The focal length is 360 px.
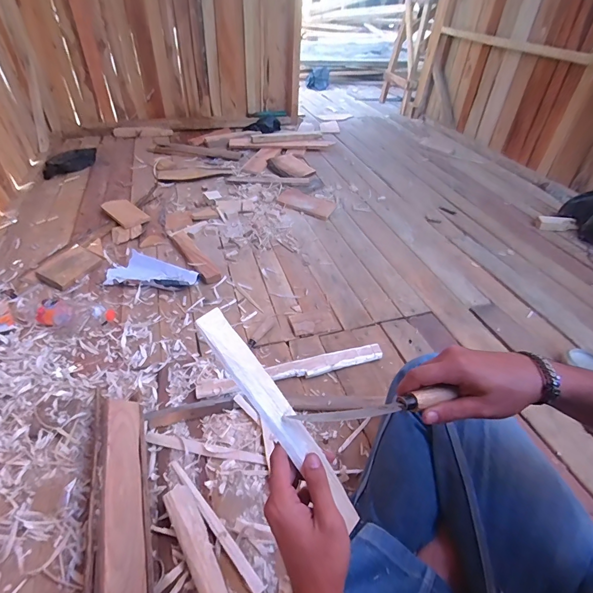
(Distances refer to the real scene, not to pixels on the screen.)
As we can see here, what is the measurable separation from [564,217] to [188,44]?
197.0 centimetres

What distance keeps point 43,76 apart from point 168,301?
159.4 centimetres

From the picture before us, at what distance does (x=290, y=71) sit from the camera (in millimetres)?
2062

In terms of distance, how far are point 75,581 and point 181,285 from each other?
66.1cm

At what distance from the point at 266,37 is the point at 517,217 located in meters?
1.587

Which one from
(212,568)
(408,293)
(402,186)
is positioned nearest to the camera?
(212,568)

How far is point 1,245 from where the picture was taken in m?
1.105

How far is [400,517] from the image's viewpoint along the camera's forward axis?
499 mm

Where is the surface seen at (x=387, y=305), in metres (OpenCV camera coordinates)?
(0.262, 0.027, 1.026)

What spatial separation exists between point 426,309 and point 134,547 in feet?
2.856

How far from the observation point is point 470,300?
1.075 m

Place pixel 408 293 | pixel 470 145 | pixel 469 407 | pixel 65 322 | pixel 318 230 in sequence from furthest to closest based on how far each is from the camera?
pixel 470 145, pixel 318 230, pixel 408 293, pixel 65 322, pixel 469 407

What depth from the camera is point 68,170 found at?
153.8 centimetres

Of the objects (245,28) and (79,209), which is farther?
(245,28)

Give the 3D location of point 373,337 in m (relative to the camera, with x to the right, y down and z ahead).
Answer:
(0.204, 0.109, 0.940)

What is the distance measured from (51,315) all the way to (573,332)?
137.2 centimetres

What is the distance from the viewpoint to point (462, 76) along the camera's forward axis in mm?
1953

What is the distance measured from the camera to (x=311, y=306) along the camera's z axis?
1.013 m

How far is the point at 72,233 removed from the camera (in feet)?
4.010

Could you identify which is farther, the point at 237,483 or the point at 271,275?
the point at 271,275

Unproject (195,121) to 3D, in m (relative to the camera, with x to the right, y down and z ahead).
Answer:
(-0.590, -1.018, 2.068)

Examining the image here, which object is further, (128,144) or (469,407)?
(128,144)

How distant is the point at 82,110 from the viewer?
1.889 meters
